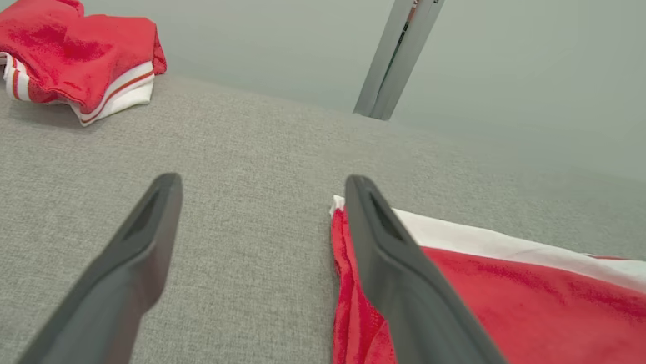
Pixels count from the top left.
Q: Tell me if the surface at (576, 12) is nearer to the camera than 600 millimeters.
A. No
B. Yes
A: A
Q: Tell me if the surface at (70, 42) is nearer to the camera than 180 millimeters.
A. No
B. Yes
A: A
Q: Tell me if the surface at (125, 180) is nearer to the camera than 100 millimeters.
A. No
B. Yes
A: A
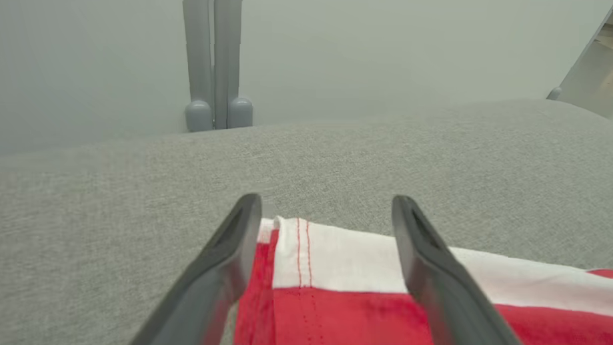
Q: Tell me if the surface at (201, 103) is nearer to the camera than 1000 millimeters.
A. No
B. Yes
A: B
Q: Tell me if the surface at (417, 120) is nearer to the camera than 600 millimeters.
A. No
B. Yes
A: B
Q: Tell me if the surface at (81, 110) is nearer to the camera than 1000 millimeters.
A. No
B. Yes
A: B
